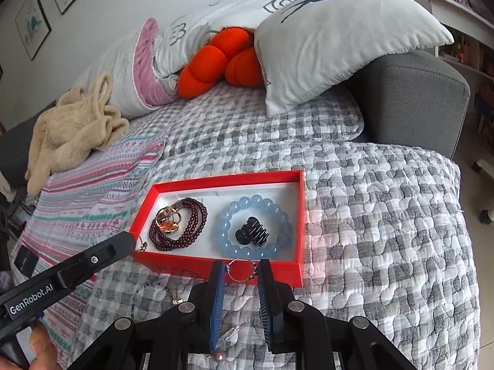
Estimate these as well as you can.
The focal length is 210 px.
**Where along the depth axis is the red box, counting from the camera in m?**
0.160m

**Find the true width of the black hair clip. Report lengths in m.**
0.024m

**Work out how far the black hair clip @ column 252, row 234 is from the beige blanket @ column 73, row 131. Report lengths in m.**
1.075m

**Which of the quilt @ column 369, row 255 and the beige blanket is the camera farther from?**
the beige blanket

